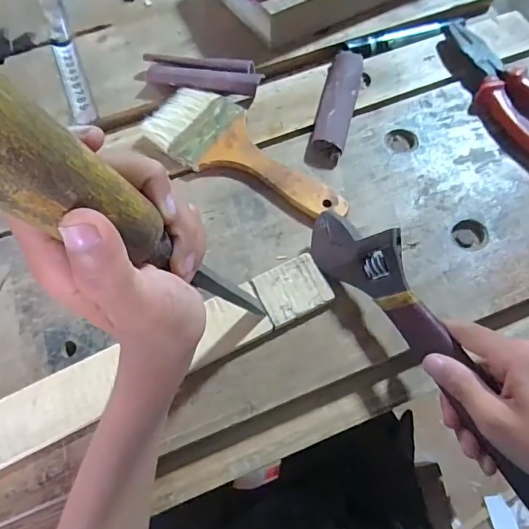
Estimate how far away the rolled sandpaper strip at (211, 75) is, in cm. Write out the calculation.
Edge pixels: (147, 70), (263, 79)
Physical span across the view ≈ 10.6 cm
Apparent span = √((263 - 147)² + (79 - 70)²) = 116 px
Focal length ≈ 450 px
Depth = focal length × physical span / apparent span = 450 × 10.6 / 116 = 41.1 cm
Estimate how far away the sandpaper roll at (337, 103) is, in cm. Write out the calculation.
Edge pixels: (351, 51), (318, 168)
Physical span across the view ≈ 10.7 cm
Apparent span = √((351 - 318)² + (168 - 51)²) = 122 px
Depth = focal length × physical span / apparent span = 450 × 10.7 / 122 = 39.5 cm
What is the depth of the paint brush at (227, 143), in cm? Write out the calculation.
Edge pixels: (146, 119), (348, 211)
Physical span across the view ≈ 18.6 cm
Apparent span = √((348 - 146)² + (211 - 119)²) = 222 px
Depth = focal length × physical span / apparent span = 450 × 18.6 / 222 = 37.7 cm
